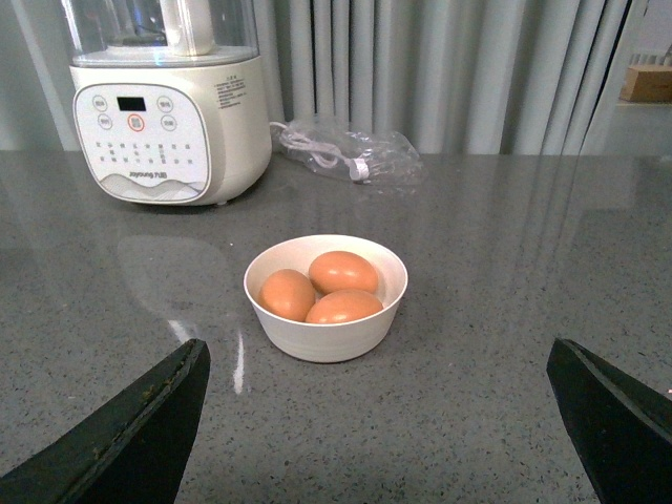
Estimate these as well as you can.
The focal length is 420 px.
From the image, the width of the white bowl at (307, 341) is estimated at 10.9 cm.
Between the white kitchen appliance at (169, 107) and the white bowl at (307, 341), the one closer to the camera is the white bowl.
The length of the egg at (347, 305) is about 4.8 cm.
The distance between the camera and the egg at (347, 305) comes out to 28.0 cm.
